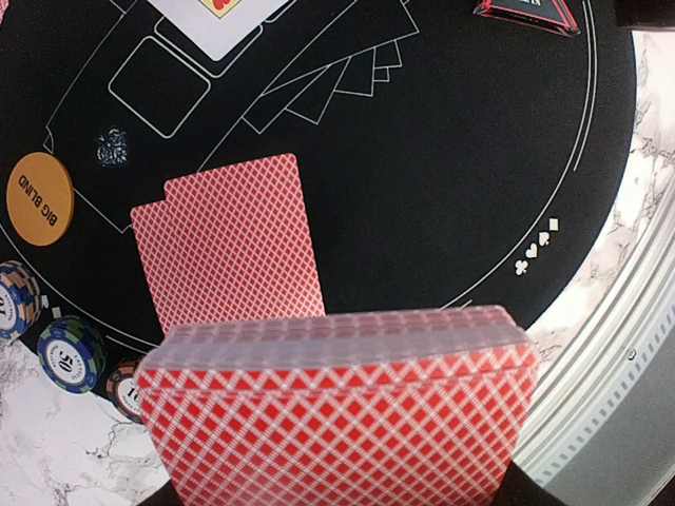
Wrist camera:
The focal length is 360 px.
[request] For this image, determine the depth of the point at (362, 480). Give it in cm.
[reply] 5.2 centimetres
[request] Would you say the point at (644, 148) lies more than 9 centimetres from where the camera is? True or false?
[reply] true
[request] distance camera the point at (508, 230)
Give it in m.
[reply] 0.178 metres
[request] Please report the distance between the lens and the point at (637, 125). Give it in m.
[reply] 0.175 metres
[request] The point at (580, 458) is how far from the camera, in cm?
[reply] 25.8 centimetres
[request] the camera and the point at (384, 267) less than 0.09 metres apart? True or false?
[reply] false
